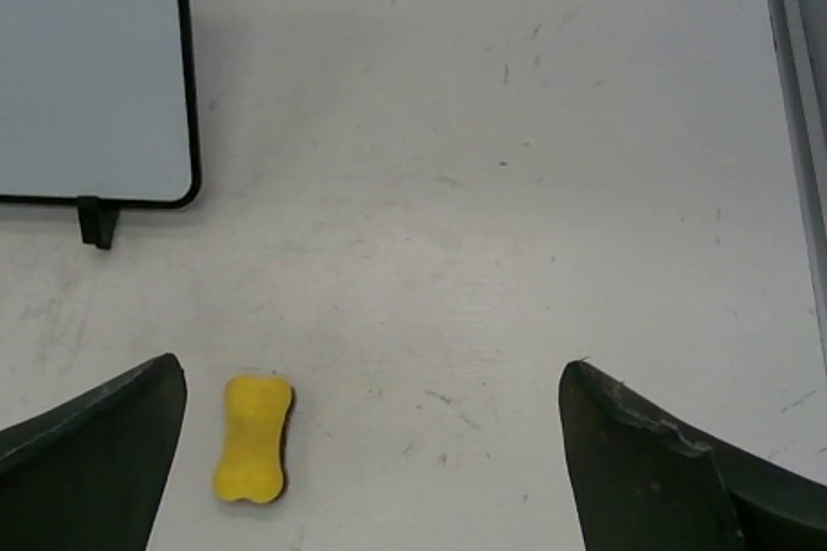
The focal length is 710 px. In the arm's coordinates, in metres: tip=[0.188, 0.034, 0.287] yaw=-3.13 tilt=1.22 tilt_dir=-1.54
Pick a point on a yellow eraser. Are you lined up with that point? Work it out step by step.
Yellow eraser: at (247, 472)
Spot straight below the gripper: (415, 484)
Offset right in the image ~ -0.095 m
Offset up in the image ~ 0.004 m
Image right, in the arm's axes = (cos(yaw), sin(yaw)) = (cos(-3.13), sin(-3.13)) = (-1.000, -0.012)
Image up, in the arm's axes = (-sin(yaw), cos(yaw)) = (0.012, -1.000)
Move = offset right * image right + offset up * image up = -0.095 * (-1.000, -0.012) + 0.004 * (0.012, -1.000) = (0.095, -0.003) m
Target = tip + move = (0.188, 0.034) + (0.095, -0.003) = (0.283, 0.031) m
Length of the move = sqrt(0.095**2 + (-0.003)**2) = 0.095 m
Lined up (within 0.02 m)? 0.095 >= 0.02, so no
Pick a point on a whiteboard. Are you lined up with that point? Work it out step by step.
Whiteboard: at (8, 31)
Spot straight below the gripper: (415, 484)
Offset right in the image ~ -0.235 m
Offset up in the image ~ 0.248 m
Image right, in the arm's axes = (cos(yaw), sin(yaw)) = (cos(-3.13), sin(-3.13)) = (-1.000, -0.012)
Image up, in the arm's axes = (-sin(yaw), cos(yaw)) = (0.012, -1.000)
Move = offset right * image right + offset up * image up = -0.235 * (-1.000, -0.012) + 0.248 * (0.012, -1.000) = (0.238, -0.245) m
Target = tip + move = (0.188, 0.034) + (0.238, -0.245) = (0.426, -0.211) m
Length of the move = sqrt(0.238**2 + (-0.245)**2) = 0.342 m
Lined up (within 0.02 m)? 0.342 >= 0.02, so no
